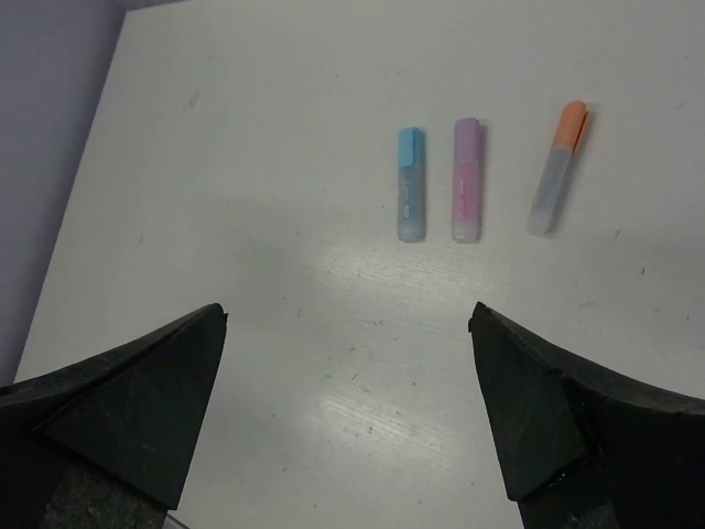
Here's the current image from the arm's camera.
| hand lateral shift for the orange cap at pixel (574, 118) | right by 7.2 in |
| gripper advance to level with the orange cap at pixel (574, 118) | 9.7 in |
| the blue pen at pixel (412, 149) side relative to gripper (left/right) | right |
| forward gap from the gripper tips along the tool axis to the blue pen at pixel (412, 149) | 11.1 in |
